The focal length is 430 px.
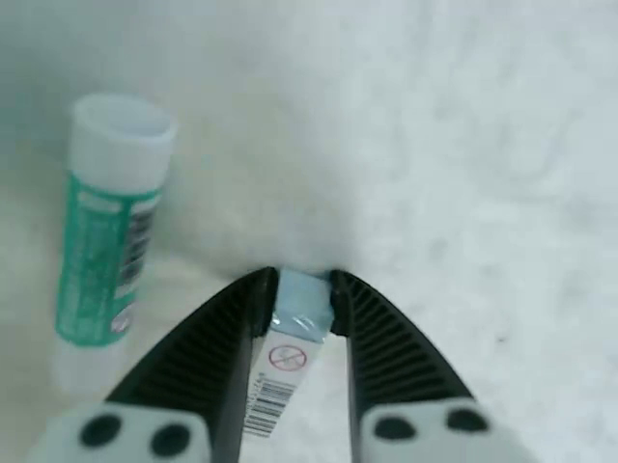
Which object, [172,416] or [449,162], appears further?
[449,162]

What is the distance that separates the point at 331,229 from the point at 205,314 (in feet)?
0.163

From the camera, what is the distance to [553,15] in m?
0.112

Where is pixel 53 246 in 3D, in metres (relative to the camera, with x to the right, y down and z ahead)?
(-0.088, 0.005, 0.145)

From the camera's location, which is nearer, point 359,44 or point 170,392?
point 170,392

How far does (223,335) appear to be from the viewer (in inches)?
4.19

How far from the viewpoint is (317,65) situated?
0.384 ft

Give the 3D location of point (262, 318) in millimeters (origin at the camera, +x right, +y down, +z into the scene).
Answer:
(-16, 25, 125)

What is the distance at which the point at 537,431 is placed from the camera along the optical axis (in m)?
0.188

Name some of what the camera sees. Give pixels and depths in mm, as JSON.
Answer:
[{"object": "small white stick", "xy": [288, 352], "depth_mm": 137}]

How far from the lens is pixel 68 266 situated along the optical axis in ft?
0.432

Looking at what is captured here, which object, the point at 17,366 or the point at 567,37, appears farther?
the point at 17,366

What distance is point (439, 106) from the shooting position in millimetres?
123

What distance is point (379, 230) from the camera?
0.464 ft

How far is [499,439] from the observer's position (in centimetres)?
7.5

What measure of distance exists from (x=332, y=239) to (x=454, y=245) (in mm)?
40

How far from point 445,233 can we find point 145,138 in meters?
0.094

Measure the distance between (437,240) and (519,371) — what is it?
0.232ft
